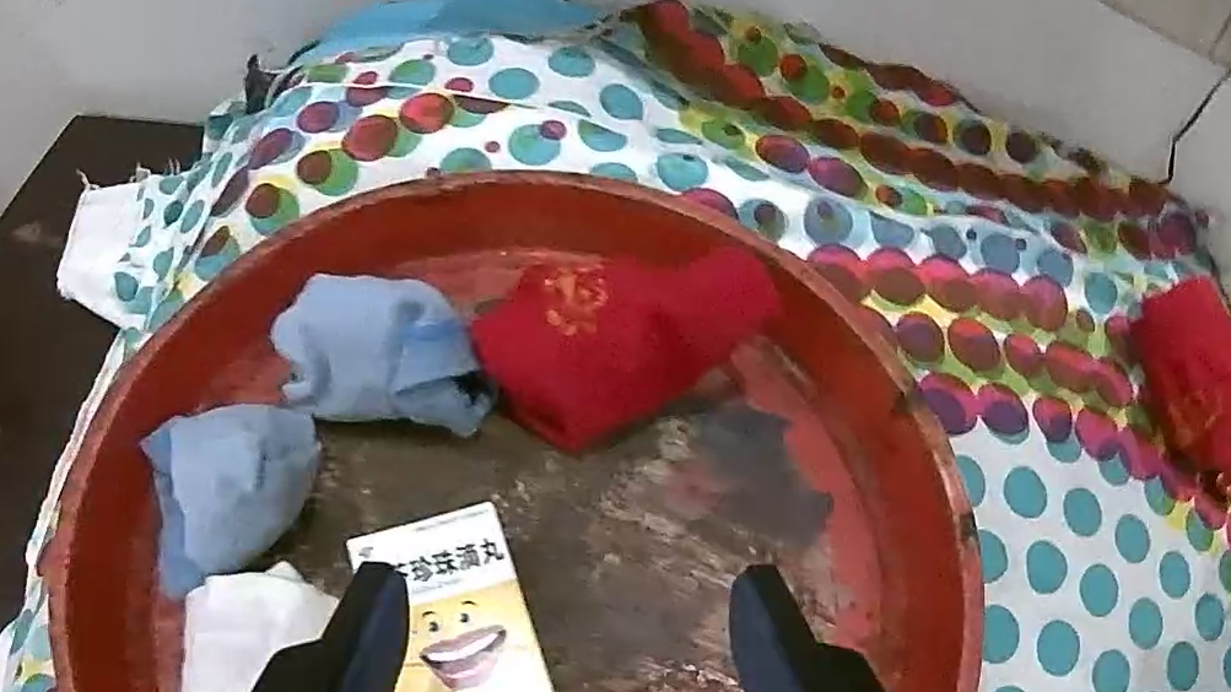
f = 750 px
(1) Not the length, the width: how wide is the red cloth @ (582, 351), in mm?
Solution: Maybe 55 mm.
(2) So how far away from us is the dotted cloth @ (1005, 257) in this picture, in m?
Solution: Looks like 0.346 m.
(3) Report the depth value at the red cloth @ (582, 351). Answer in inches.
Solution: I'd say 10.2 in.
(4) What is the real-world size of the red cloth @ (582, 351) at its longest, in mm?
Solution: I make the red cloth @ (582, 351) about 101 mm.
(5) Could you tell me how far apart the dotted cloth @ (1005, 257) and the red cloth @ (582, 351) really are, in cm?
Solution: Roughly 24.9 cm.
